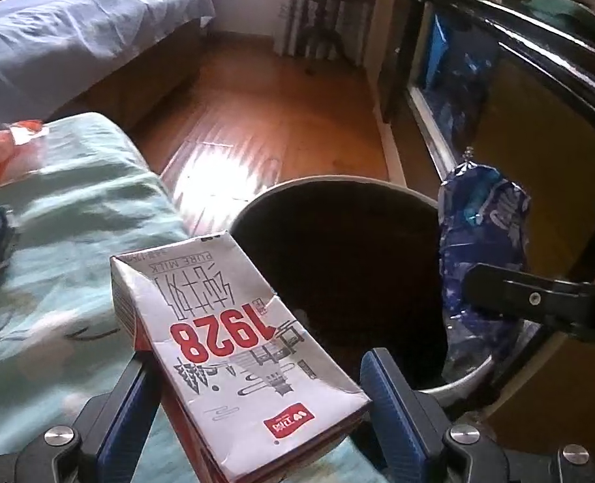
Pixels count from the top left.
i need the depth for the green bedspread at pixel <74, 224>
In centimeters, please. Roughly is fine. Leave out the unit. 22
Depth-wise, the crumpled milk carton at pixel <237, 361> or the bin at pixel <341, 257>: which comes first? crumpled milk carton
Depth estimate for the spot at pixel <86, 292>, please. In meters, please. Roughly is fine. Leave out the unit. 0.19
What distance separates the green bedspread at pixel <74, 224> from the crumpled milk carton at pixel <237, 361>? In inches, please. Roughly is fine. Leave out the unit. 7
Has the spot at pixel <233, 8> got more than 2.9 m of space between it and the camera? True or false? false
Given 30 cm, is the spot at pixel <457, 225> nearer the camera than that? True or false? true
